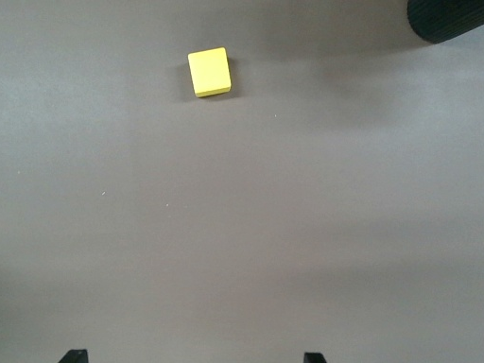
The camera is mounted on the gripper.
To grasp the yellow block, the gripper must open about 4.8 centimeters.
